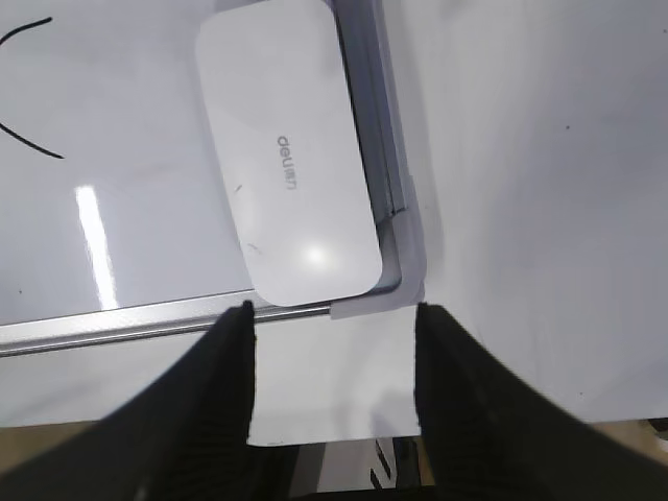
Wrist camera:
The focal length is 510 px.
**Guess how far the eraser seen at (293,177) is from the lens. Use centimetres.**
22.1

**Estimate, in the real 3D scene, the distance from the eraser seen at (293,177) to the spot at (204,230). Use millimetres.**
72

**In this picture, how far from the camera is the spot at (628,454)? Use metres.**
0.067

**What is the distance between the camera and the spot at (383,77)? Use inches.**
9.5

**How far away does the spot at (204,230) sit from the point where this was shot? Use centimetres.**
26.6

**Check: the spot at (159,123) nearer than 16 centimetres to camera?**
no

